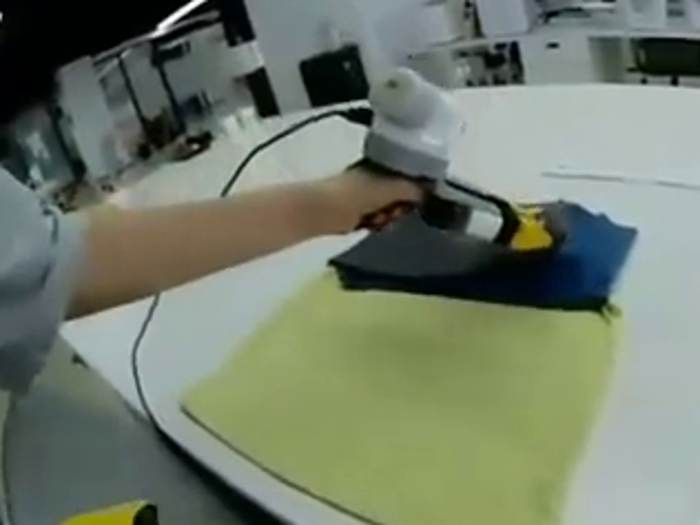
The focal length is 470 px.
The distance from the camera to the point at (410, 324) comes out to 44.2 centimeters.
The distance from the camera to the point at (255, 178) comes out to 109.7 centimeters.
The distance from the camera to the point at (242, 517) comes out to 33.9 centimeters.
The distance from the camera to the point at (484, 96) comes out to 114.6 centimeters.
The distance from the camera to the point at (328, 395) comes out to 39.4 centimeters.
